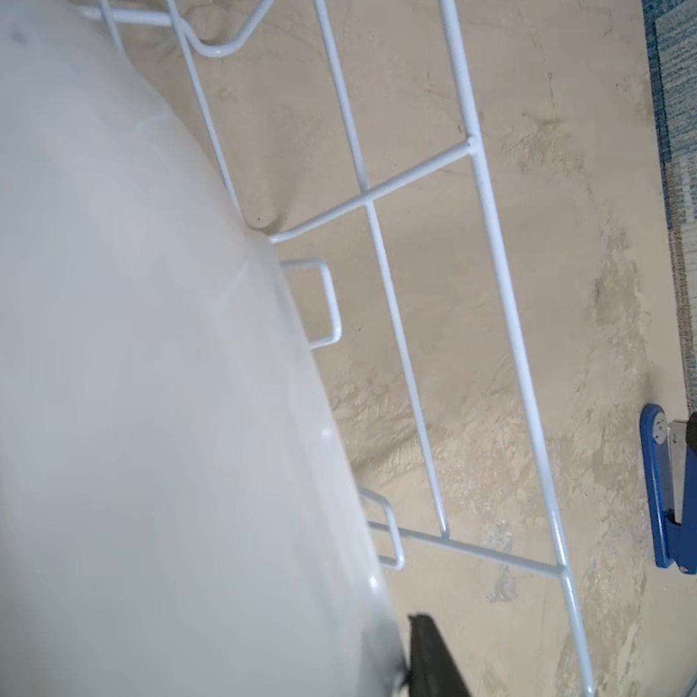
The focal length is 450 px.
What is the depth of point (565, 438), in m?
0.361
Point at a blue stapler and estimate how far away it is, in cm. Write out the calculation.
Position in the image: (683, 447)
Endpoints: (670, 565), (685, 421)
Apparent size = sqrt((685 - 670)^2 + (565 - 421)^2) = 145 px
Physical size ≈ 13.9 cm
Distance = focal length * physical size / apparent size = 450 * 13.9 / 145 = 43.1 cm
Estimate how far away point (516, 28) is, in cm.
32.3
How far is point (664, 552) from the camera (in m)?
0.440
